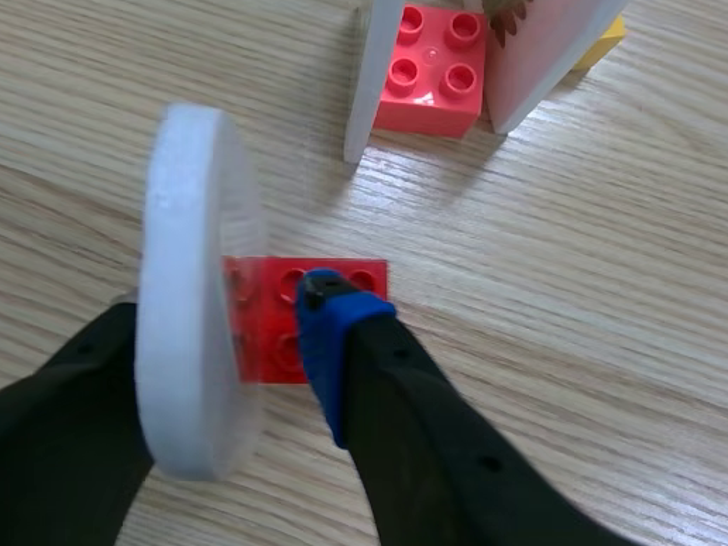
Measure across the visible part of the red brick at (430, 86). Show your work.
Physical size ≈ 3.7 cm
Edge pixels: (424, 135), (440, 9)
Size in the image = √((440 - 424)² + (135 - 9)²) = 127 px
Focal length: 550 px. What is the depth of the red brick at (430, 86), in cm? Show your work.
Distance from the camera = focal length × physical size / size in the image = 550 × 3.7 / 127 = 16.0 cm
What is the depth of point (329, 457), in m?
0.165
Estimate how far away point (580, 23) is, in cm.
12.6
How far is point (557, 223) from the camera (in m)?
0.176
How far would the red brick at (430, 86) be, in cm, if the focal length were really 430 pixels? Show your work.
Distance from the camera = focal length × physical size / size in the image = 430 × 3.7 / 127 = 12.5 cm
